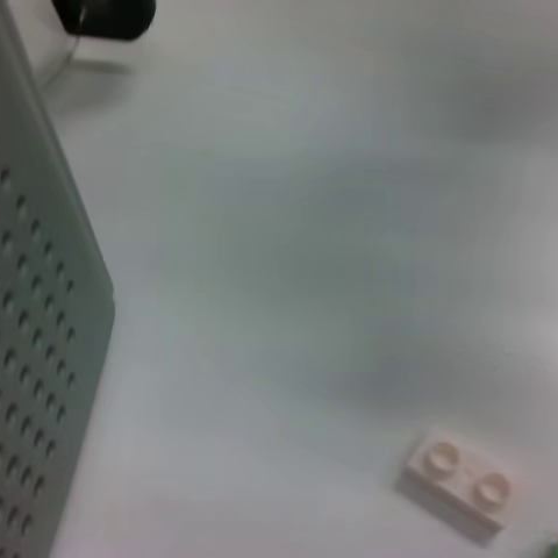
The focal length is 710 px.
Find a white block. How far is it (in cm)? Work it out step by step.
Location: (456, 471)
Opposite edges: (451, 502), (482, 456)
Size in pixels = √((482 - 451)² + (502 - 456)²) = 55 px
Real size ≈ 1.7 cm
Depth = focal length × real size / size in pixels = 710 × 1.7 / 55 = 21.9 cm
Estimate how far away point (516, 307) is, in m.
0.24
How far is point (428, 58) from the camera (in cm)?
30.7
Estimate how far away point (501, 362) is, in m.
0.24
